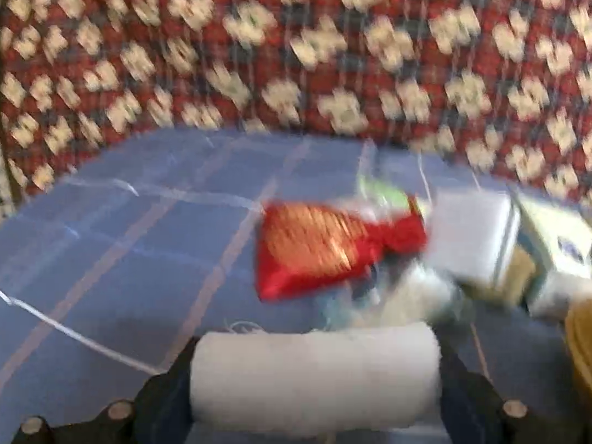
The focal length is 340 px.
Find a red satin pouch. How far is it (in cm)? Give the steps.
Pixel: (310, 246)
Edges: (256, 252), (423, 246)
Size in the image = √((423 - 256)² + (252 - 246)²) = 167 px
Actual size ≈ 11.4 cm
Distance = focal length × actual size / size in the image = 340 × 11.4 / 167 = 23.2 cm
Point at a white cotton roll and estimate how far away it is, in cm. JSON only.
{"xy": [316, 382], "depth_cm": 8.9}
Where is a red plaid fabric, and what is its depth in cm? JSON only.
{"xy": [545, 33], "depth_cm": 35.1}
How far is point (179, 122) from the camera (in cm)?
54.8
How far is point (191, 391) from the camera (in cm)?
8.7
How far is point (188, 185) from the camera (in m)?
0.336
